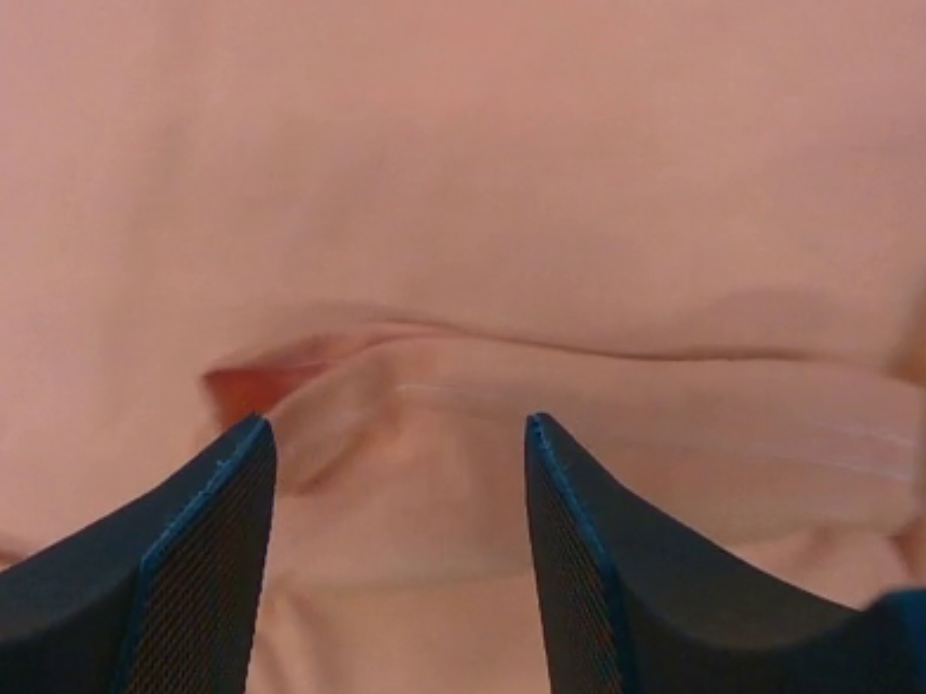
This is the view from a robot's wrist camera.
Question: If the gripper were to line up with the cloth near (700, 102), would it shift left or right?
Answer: Right for the cloth near (700, 102).

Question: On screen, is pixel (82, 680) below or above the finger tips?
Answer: Pixel (82, 680) appears below the finger tips in the 2D image.

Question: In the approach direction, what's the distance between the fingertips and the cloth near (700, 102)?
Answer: Still 0.073 meters.

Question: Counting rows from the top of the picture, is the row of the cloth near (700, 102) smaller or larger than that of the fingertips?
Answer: The row number is smaller for the cloth near (700, 102).

